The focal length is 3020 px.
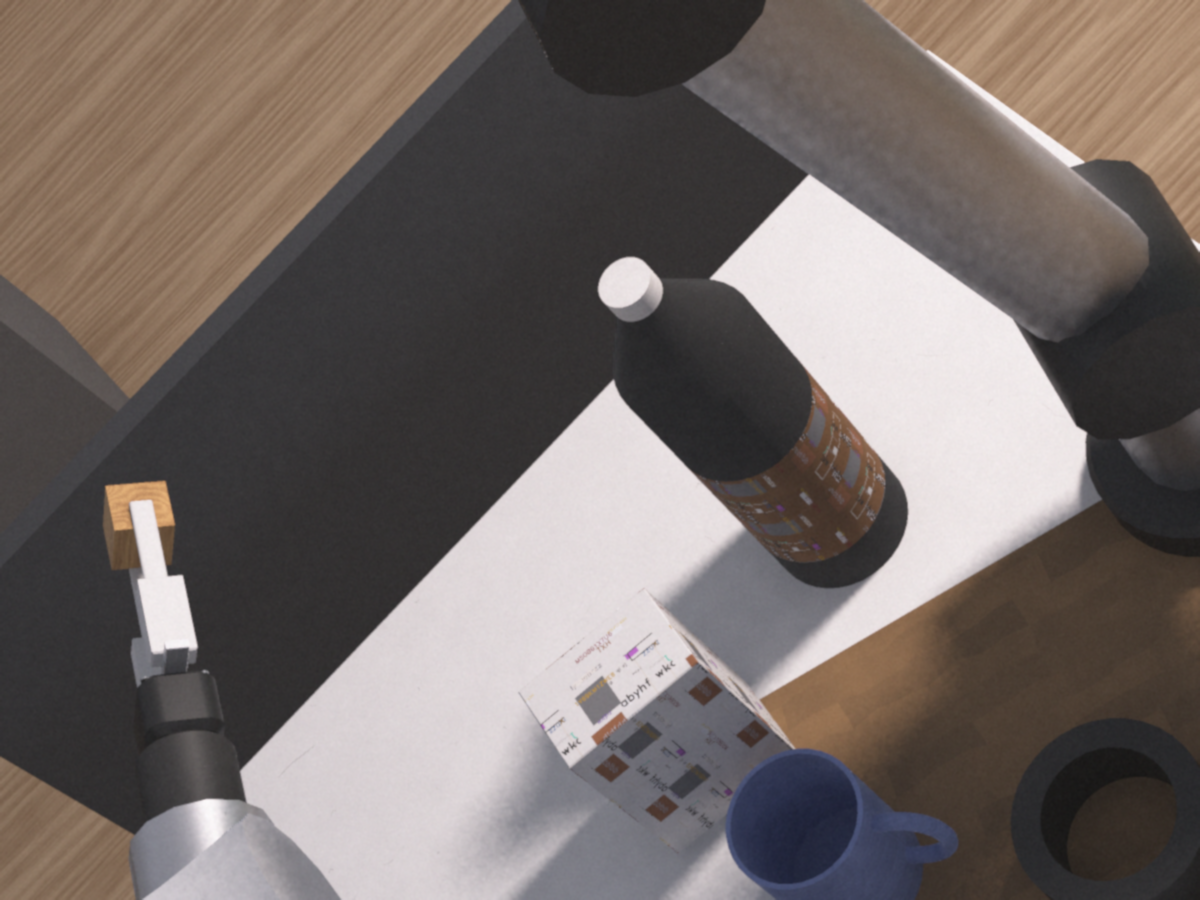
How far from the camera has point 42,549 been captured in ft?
6.266

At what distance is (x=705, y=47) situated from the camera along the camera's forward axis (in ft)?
4.110

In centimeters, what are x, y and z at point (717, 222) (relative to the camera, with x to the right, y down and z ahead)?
(8.3, -16.0, 212.9)

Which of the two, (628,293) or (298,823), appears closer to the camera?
(628,293)

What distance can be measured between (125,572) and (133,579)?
0.943 feet

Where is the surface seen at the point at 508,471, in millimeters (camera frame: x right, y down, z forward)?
(-65, 15, 2144)

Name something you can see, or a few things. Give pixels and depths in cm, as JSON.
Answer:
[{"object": "box", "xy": [654, 720], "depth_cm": 168.0}, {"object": "block", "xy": [124, 528], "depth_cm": 166.1}]

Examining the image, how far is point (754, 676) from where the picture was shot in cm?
181.8

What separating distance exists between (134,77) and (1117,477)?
1827 millimetres

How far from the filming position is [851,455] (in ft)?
5.721

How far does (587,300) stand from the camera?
6.862 ft

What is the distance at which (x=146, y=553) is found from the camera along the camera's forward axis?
1.646 m

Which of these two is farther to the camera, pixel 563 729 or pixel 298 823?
pixel 298 823

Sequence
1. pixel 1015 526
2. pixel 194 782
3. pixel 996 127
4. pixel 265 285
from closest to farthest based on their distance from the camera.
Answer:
pixel 996 127 → pixel 194 782 → pixel 1015 526 → pixel 265 285

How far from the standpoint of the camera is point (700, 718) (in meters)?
1.702

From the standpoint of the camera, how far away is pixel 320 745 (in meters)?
1.937

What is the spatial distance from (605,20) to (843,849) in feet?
2.200

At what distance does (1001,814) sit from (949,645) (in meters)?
0.112
